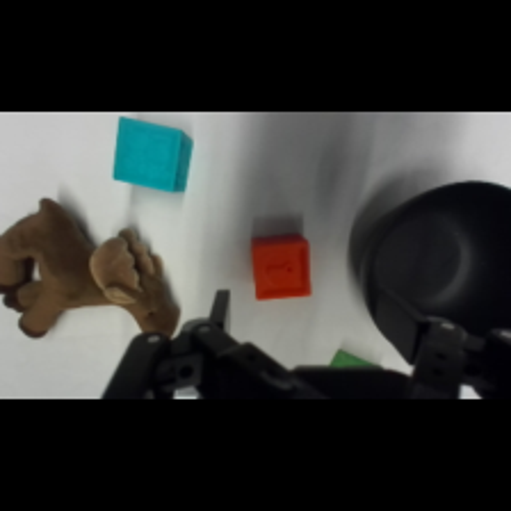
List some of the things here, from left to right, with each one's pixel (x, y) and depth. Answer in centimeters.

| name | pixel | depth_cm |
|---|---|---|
| brown stuffed animal | [49, 268] | 28.3 |
| teal block | [151, 156] | 25.8 |
| red block | [281, 265] | 27.4 |
| green block | [343, 359] | 34.5 |
| black bowl | [445, 252] | 32.1 |

